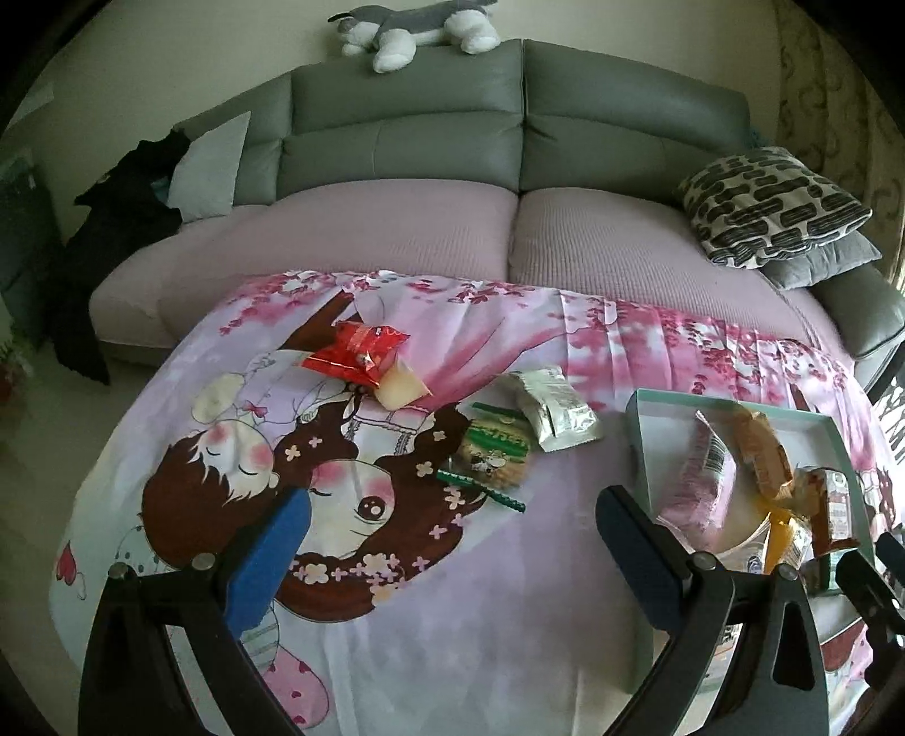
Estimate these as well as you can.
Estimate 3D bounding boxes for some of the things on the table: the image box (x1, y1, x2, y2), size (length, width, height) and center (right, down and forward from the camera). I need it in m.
1. green snack packet: [435, 403, 532, 511], [0.065, 0.060, 0.018], [0.030, 0.060, 0.243] m
2. silver snack packet: [510, 366, 604, 452], [0.068, 0.056, 0.028], [0.079, 0.031, 0.262] m
3. red snack packet: [301, 322, 409, 388], [0.070, 0.063, 0.051], [-0.083, -0.012, 0.294] m
4. beige snack piece: [374, 357, 431, 411], [0.043, 0.021, 0.032], [-0.041, 0.015, 0.279] m

